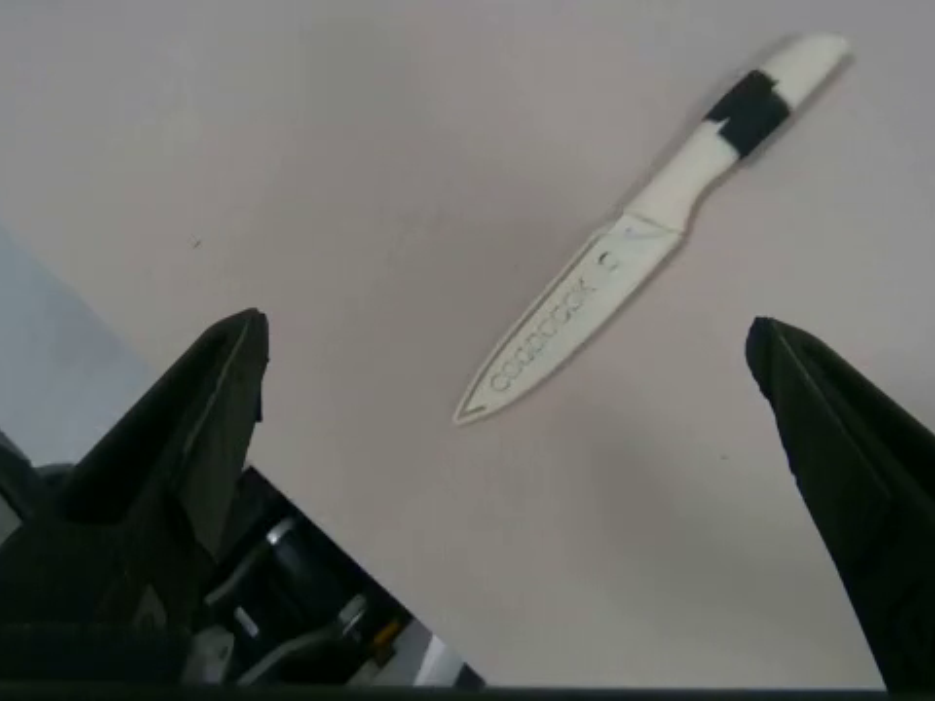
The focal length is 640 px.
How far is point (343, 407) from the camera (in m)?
0.26
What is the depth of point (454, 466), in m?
0.25
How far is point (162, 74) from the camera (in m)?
0.30
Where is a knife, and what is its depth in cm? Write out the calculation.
Position in the image: (643, 230)
Edge pixels: (625, 208), (673, 251)
Size in pixels = √((673 - 625)² + (251 - 208)²) = 64 px
Real size ≈ 2.4 cm
Depth = focal length × real size / size in pixels = 640 × 2.4 / 64 = 24.0 cm
